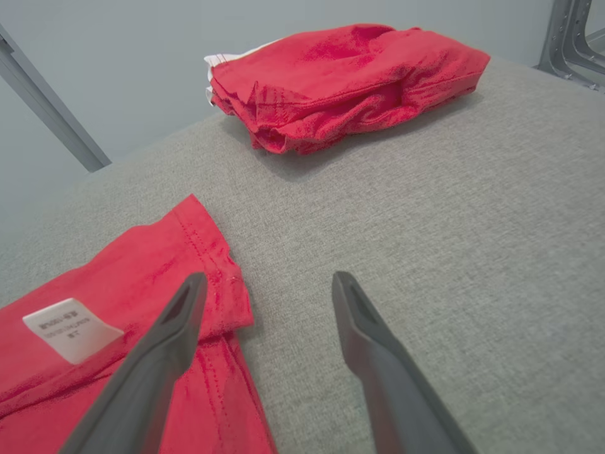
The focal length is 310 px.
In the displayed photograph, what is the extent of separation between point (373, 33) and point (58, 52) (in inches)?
19.63

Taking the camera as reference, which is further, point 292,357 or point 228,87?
point 228,87

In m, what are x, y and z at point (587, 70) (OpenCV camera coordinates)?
(0.615, -0.337, 0.743)

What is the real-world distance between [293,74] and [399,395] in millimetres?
236

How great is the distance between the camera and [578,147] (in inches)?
7.18

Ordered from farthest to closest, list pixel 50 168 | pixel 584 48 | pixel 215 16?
pixel 584 48, pixel 50 168, pixel 215 16

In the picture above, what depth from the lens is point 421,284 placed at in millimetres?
141

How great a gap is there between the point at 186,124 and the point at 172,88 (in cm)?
6.8

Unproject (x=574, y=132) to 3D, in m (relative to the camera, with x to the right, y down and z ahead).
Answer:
(0.152, -0.053, 0.192)

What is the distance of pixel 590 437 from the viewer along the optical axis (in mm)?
98

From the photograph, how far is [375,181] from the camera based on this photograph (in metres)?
0.189

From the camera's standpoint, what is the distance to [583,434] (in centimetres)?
9.9

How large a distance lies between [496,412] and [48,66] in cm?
68.3

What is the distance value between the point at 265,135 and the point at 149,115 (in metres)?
0.478

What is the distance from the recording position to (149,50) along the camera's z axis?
50.9cm

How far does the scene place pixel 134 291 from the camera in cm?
15.5

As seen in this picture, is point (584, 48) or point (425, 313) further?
point (584, 48)

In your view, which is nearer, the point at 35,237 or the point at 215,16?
the point at 35,237

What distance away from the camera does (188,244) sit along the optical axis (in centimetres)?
16.8

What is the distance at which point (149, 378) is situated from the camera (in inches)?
2.47

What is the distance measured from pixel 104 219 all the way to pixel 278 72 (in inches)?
7.11

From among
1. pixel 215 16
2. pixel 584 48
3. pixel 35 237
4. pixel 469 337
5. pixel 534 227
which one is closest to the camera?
pixel 469 337

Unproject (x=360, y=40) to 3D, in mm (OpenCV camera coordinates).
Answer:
(46, -151, 271)
